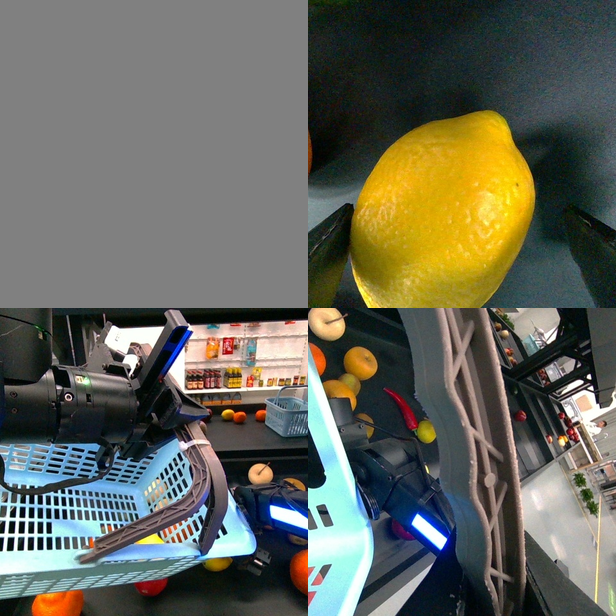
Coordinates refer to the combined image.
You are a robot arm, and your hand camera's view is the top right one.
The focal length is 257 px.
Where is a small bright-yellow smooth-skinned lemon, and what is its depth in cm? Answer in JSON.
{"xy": [442, 218], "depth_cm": 7.4}
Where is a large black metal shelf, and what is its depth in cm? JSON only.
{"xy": [551, 77], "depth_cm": 11.8}
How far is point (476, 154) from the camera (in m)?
0.077
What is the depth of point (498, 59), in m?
0.122
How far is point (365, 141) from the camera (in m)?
0.150
